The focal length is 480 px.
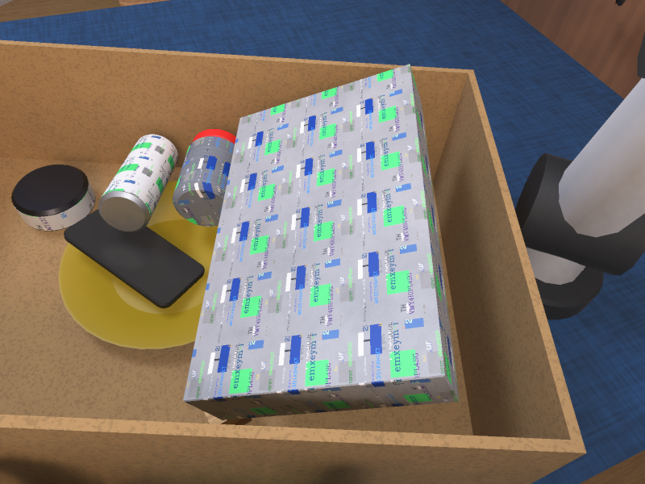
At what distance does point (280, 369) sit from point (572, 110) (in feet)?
2.286

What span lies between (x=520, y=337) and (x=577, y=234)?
148 millimetres

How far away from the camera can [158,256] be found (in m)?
0.527

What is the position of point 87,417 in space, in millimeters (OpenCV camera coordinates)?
(-217, 162, 441)

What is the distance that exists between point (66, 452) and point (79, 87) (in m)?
0.412

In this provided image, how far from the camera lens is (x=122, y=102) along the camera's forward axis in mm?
567

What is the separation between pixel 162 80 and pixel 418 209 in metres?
0.352

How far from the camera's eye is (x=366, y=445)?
0.927 ft

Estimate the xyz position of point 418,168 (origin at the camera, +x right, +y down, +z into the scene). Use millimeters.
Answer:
(76, -58, 376)

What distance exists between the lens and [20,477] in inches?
14.99

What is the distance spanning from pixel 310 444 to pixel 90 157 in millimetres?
521

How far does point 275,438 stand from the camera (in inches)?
10.96

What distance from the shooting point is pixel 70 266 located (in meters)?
0.518

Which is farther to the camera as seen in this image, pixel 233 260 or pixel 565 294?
pixel 565 294

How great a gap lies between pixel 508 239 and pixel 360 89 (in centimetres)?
19.7

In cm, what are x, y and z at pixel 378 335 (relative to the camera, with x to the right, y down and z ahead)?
(3.6, 6.1, 31.0)

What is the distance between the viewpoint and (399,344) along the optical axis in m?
0.301

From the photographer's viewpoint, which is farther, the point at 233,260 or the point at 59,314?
the point at 59,314

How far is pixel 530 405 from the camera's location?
34.0 cm

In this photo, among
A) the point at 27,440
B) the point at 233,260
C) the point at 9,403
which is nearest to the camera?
the point at 27,440

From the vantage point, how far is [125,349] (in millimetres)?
483

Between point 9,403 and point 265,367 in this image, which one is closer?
point 265,367

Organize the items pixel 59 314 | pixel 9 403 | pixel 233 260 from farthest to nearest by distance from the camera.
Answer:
pixel 59 314 > pixel 9 403 > pixel 233 260
